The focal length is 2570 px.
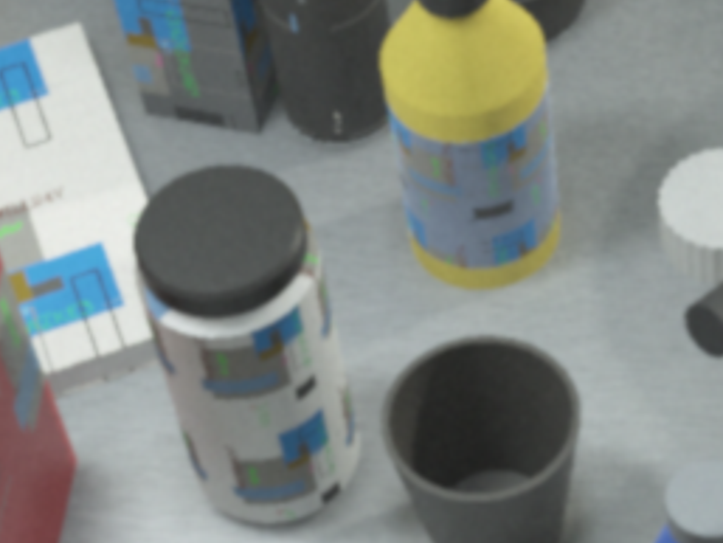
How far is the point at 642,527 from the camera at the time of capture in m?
1.009

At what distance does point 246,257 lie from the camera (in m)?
0.921

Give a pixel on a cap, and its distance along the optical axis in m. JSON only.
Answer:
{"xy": [721, 212], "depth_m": 1.070}

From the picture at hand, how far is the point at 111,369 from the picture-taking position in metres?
1.082

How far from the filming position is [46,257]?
3.626 feet

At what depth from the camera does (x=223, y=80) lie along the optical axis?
3.724 ft

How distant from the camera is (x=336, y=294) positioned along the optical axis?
1099 millimetres
